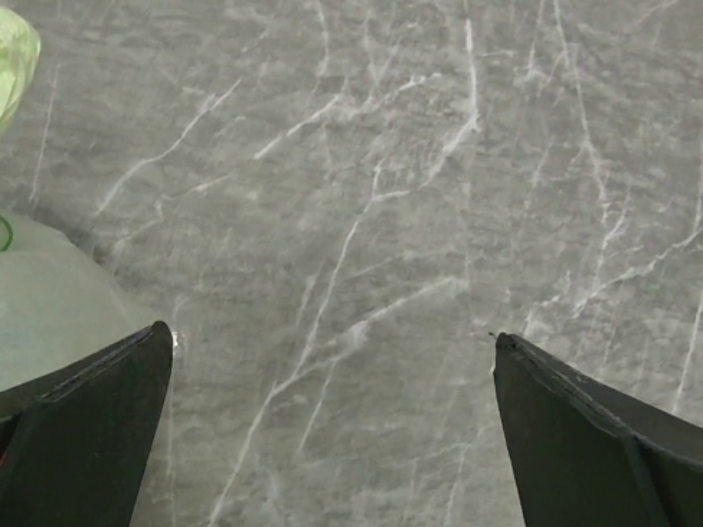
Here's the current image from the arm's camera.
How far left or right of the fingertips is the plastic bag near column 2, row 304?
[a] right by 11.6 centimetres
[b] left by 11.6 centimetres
[b] left by 11.6 centimetres
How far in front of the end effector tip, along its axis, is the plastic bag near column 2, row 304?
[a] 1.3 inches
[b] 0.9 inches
[a] 1.3 inches
